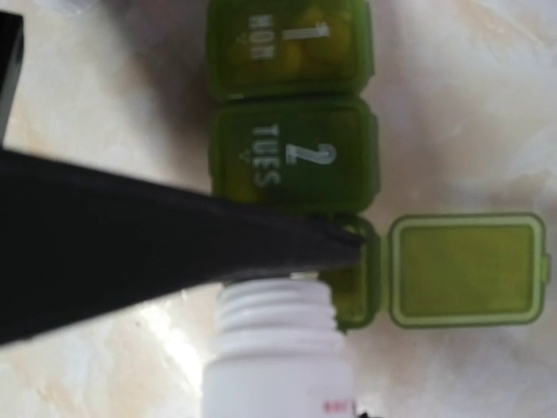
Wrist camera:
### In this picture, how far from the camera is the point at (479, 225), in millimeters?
It's roughly 105mm from the lens.

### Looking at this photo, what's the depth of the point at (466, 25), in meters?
Around 0.120m.

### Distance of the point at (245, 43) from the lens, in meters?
Roughly 0.107m from the viewpoint.

